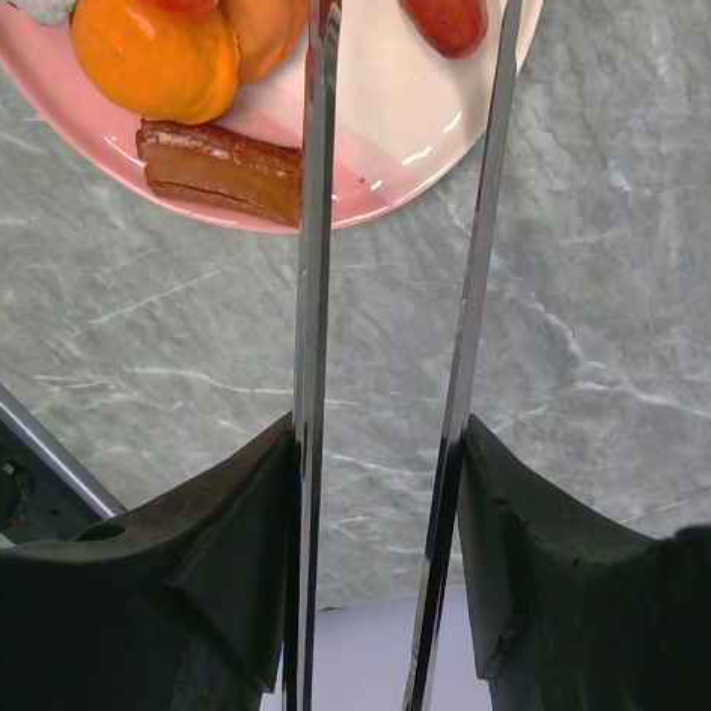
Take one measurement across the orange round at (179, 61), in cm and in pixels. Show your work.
Actual size ≈ 5.4 cm
Endpoints: (73, 41), (237, 73)
Size in the image = sqrt((237 - 73)^2 + (73 - 41)^2) = 167 px
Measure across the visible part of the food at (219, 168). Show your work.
Actual size ≈ 3.2 cm
Endpoints: (212, 205), (228, 130)
Size in the image = sqrt((228 - 212)^2 + (205 - 130)^2) = 77 px
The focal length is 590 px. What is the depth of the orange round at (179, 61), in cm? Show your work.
Depth = focal length * actual size / size in the image = 590 * 5.4 / 167 = 19.1 cm
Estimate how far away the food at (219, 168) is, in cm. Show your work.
Depth = focal length * actual size / size in the image = 590 * 3.2 / 77 = 24.5 cm
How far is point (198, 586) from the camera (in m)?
0.069
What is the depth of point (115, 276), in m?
0.298
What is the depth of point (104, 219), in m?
0.279
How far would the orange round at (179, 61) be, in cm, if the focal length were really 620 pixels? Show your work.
Depth = focal length * actual size / size in the image = 620 * 5.4 / 167 = 20.0 cm
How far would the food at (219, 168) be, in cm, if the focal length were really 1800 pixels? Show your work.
Depth = focal length * actual size / size in the image = 1800 * 3.2 / 77 = 74.8 cm
